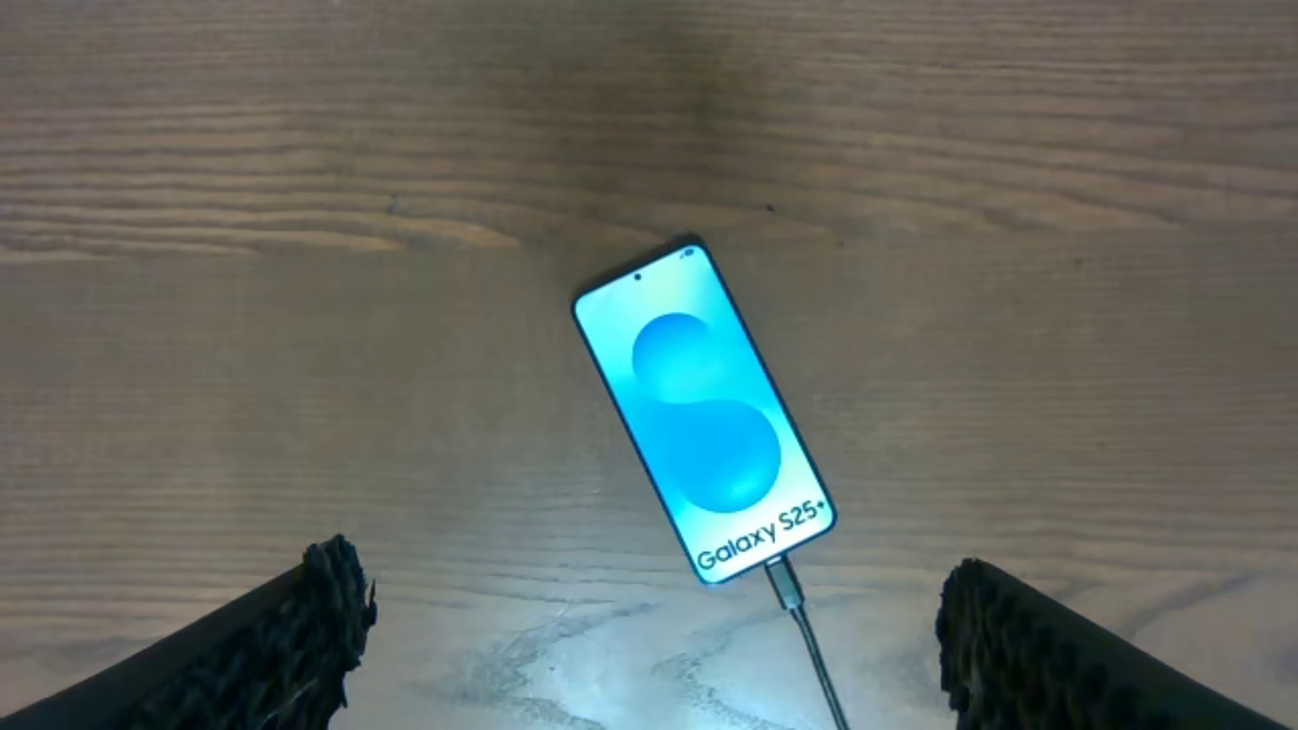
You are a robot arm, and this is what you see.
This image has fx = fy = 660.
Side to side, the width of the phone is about 0.073 metres.
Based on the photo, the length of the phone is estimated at 0.159 metres.
